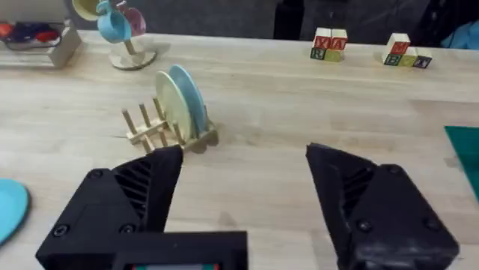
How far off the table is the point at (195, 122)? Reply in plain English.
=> Its height is 59 millimeters.
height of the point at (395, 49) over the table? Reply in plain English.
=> Its height is 40 millimeters.
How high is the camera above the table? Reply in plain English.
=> The camera is at 380 millimeters.
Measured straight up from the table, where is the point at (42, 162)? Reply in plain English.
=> It's 0 millimeters up.
